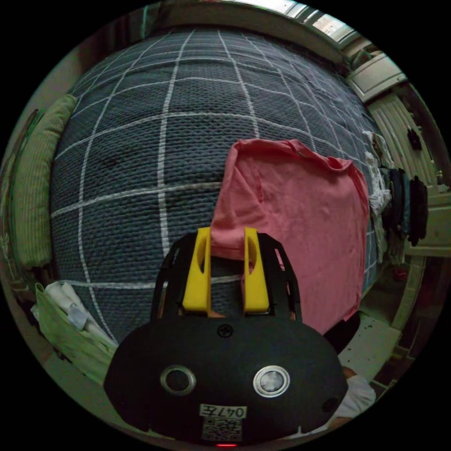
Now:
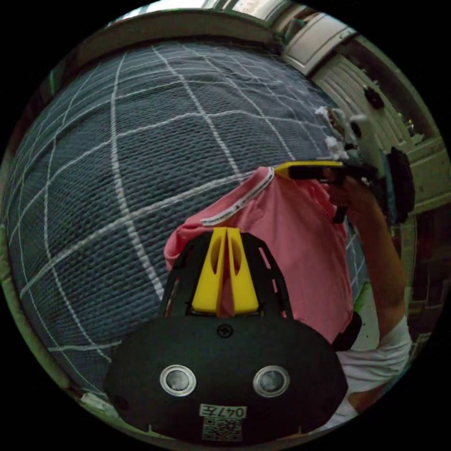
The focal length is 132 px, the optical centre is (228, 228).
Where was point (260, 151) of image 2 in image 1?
[322, 132]
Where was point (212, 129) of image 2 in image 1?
[298, 109]
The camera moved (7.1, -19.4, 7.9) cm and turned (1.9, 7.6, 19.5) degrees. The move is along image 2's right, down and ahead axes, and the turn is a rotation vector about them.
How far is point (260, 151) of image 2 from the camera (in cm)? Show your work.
In image 1: (322, 132)
Lens distortion: too large to triangulate
Depth by eye ≈ 22.4 cm
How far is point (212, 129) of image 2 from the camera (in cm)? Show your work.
In image 1: (298, 109)
Lens distortion: too large to triangulate
Depth by eye ≈ 19.3 cm
